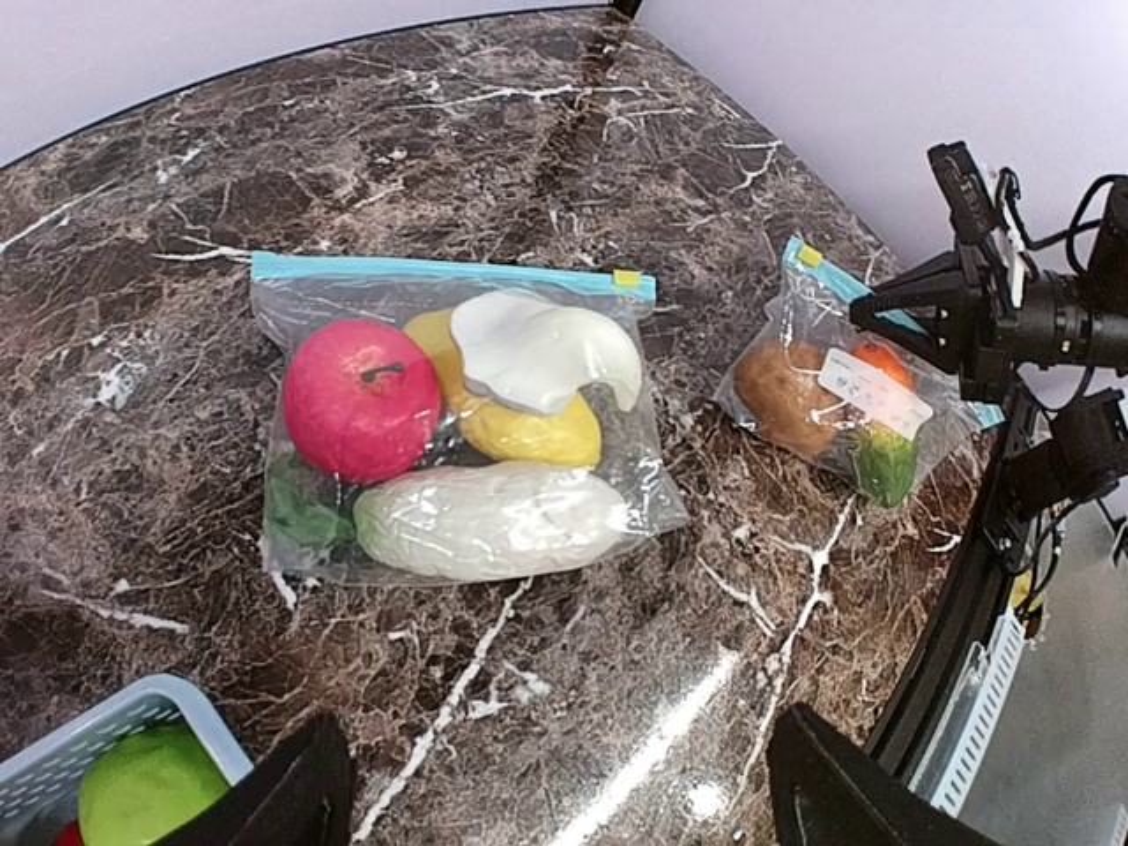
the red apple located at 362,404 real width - 7.1 cm.
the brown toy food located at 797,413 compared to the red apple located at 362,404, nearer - The red apple.
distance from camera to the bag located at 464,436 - 29.8 cm.
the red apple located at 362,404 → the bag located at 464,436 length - 6.2 cm.
